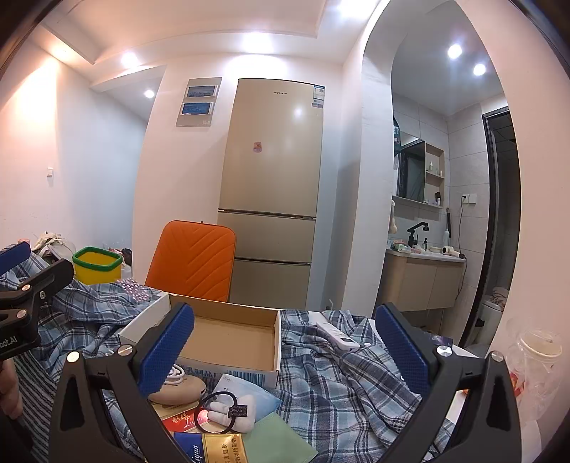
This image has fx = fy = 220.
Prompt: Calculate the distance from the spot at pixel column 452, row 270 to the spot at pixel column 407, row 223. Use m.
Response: 0.59 m

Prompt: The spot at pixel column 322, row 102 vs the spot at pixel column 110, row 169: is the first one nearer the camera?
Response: Yes

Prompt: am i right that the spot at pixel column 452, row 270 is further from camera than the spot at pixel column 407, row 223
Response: No

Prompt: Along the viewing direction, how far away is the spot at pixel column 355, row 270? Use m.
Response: 1.28 m

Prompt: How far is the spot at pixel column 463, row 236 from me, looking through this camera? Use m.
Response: 1.49 m

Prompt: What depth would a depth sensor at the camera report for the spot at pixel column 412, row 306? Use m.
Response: 1.34 m

